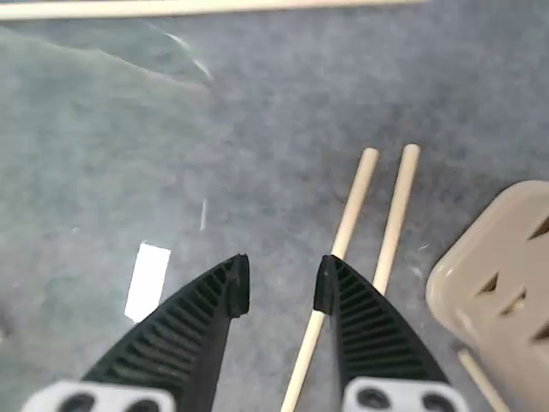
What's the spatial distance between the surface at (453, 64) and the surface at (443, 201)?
It comes to 5.4cm.
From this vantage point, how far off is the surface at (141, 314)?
17.0cm from the camera.
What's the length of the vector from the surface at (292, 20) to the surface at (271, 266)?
roughly 9.9cm
